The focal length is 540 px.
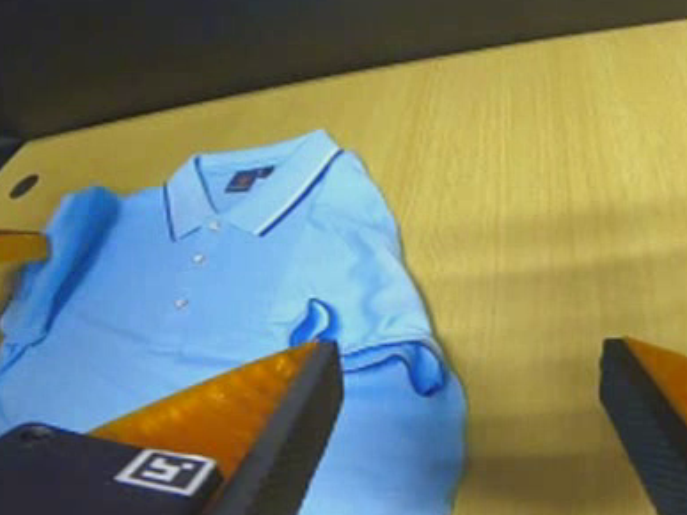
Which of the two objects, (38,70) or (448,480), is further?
(38,70)

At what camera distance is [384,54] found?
1.699ft

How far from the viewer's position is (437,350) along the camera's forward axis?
0.285 metres

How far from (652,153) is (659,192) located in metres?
0.042

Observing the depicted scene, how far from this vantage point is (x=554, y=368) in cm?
26.4

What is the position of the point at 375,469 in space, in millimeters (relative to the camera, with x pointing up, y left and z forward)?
(-130, -10, 263)

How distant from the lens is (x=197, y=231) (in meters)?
0.444

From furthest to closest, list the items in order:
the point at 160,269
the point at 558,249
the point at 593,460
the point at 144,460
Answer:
1. the point at 160,269
2. the point at 558,249
3. the point at 593,460
4. the point at 144,460

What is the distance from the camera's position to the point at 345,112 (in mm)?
495

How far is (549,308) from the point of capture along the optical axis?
0.288 meters

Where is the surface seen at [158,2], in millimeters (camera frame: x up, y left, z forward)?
(276, 206, 467)

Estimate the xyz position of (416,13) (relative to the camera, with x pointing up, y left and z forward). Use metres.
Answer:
(0.261, -0.062, 0.460)

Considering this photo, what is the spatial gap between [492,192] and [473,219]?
29 millimetres

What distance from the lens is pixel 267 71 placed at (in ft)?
1.841

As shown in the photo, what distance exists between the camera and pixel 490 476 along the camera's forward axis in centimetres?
24.0

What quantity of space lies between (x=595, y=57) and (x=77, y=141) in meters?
0.681

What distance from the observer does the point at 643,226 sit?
290 millimetres

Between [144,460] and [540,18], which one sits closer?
[144,460]

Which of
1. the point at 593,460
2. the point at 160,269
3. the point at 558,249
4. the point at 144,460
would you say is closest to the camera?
the point at 144,460

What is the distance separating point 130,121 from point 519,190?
0.540 metres

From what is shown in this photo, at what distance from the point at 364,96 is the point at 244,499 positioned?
18.78 inches

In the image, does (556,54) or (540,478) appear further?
(556,54)

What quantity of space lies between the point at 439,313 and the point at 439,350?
0.117ft
